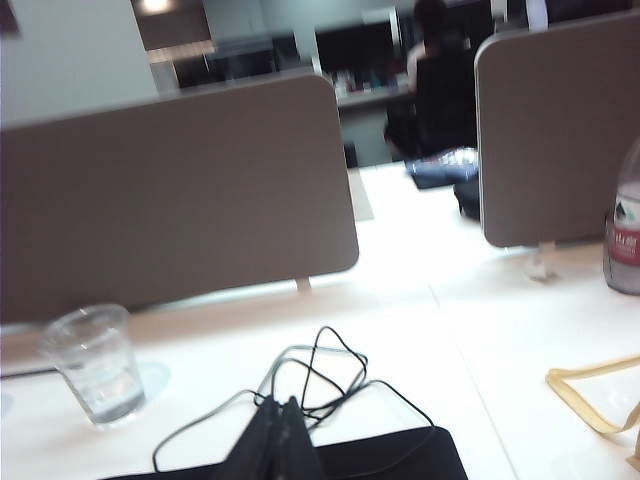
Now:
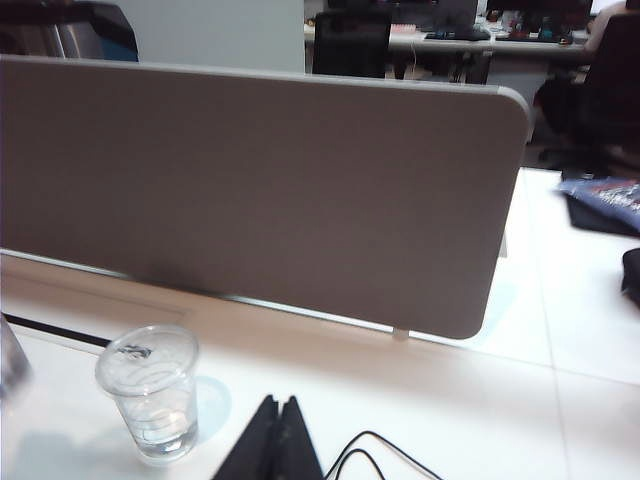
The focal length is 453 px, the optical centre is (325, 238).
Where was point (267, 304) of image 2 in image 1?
[187, 303]
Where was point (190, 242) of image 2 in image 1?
[99, 266]
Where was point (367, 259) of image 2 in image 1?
[255, 226]
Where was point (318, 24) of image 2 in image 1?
hidden
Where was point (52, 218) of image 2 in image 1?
out of view
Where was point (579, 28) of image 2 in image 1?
[400, 76]
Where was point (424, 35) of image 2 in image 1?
hidden
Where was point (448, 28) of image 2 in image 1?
hidden
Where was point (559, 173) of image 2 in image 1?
[402, 161]
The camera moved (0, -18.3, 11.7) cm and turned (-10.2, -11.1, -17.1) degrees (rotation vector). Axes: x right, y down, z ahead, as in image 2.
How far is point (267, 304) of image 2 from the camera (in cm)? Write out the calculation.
Match in image 1: (187, 303)
Lens distortion: small
Corrected for the turn = (187, 303) rotated by (10.2, 11.1, 17.1) degrees = (277, 193)
Disparity in y = 193 - 304 = -111 px
Pixels from centre = 193 - 238 = -45 px
Depth = (focal length · move down - pixels from centre · move ahead) / disparity = (453 · (-18.3) - (-45) · 11.7) / (-111) = (-8289.9 - (-526.5)) / (-111) = -7763.4 / (-111) = 69.9 cm
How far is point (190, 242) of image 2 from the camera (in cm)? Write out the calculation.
Match in image 1: (99, 266)
Lens distortion: small
Corrected for the turn = (99, 266) rotated by (10.2, 11.1, 17.1) degrees = (210, 135)
Disparity in y = 135 - 242 = -107 px
Pixels from centre = 135 - 238 = -103 px
Depth = (focal length · move down - pixels from centre · move ahead) / disparity = (453 · (-18.3) - (-103) · 11.7) / (-107) = (-8289.9 - (-1205.1)) / (-107) = -7084.8 / (-107) = 66.2 cm
